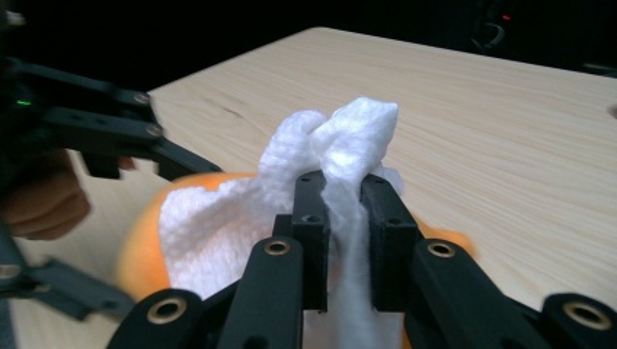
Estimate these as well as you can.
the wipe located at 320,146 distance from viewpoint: 4 inches
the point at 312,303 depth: 3 inches
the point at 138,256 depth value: 4 inches
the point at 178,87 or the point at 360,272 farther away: The point at 178,87
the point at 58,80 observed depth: 6 inches
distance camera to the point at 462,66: 18 inches
